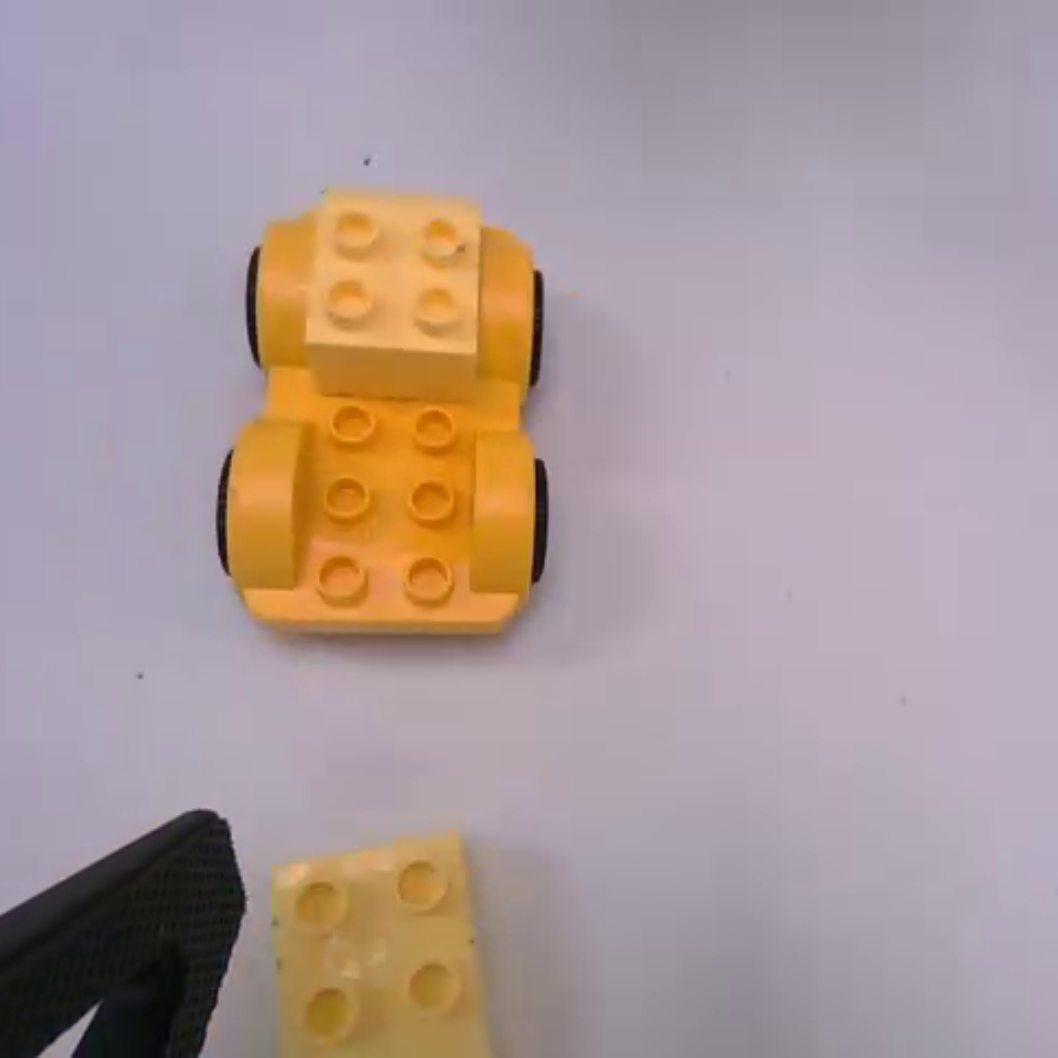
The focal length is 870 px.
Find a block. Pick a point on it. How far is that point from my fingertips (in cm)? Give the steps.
Where the fingertips would meet: pixel (650, 856), depth ~ 9.5 cm
Block: pixel (384, 948), depth ~ 14.2 cm
Ahead = object depth - fingertip depth = 14.2 - 9.5 = 4.7 cm
Right of the fingertips ~ -4.4 cm
Down from the fingertips ~ 3.3 cm
Distance = sqrt(ahead**2 + right**2 + down**2) = sqrt(4.7**2 + (-4.4)**2 + 3.3**2) = 7.2 cm
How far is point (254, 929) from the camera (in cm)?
15.7
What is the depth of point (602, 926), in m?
0.169
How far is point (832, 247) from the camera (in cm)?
24.6
